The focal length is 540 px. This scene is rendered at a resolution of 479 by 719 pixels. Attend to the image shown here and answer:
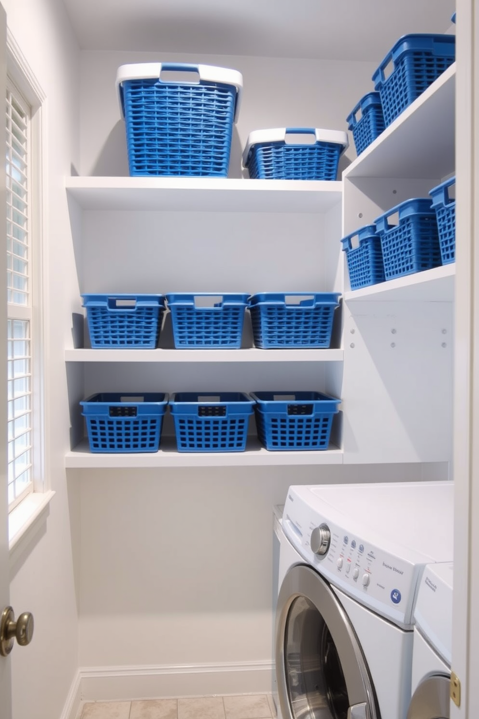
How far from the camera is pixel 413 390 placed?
204 centimetres

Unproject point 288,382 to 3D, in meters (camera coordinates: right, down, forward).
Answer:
(0.21, 0.10, 2.29)

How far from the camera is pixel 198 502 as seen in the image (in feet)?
7.43

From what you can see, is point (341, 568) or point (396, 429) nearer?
point (341, 568)

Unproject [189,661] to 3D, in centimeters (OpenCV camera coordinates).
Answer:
(-21, 126, 226)

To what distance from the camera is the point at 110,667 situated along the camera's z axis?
87.2 inches

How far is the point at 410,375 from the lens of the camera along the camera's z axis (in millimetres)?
2035

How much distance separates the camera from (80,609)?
2215 millimetres

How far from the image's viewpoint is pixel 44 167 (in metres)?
1.63

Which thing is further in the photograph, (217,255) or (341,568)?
(217,255)

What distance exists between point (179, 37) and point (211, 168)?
59cm

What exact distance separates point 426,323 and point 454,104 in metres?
0.87

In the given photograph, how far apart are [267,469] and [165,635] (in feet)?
2.65

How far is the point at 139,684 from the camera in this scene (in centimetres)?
221

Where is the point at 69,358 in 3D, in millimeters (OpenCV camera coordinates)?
(-600, -3, 1901)

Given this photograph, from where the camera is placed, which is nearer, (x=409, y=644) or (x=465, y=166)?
(x=465, y=166)

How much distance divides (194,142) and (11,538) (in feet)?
4.57

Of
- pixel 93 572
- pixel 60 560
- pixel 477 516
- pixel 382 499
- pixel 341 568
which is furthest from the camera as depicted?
pixel 93 572

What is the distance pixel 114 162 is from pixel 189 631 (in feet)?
6.46

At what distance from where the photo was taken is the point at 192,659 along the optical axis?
2.26 m

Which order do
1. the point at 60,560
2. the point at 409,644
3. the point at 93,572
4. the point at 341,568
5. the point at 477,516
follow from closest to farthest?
the point at 477,516 < the point at 409,644 < the point at 341,568 < the point at 60,560 < the point at 93,572

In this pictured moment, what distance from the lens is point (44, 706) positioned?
5.38ft

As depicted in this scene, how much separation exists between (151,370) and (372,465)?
1.03 m
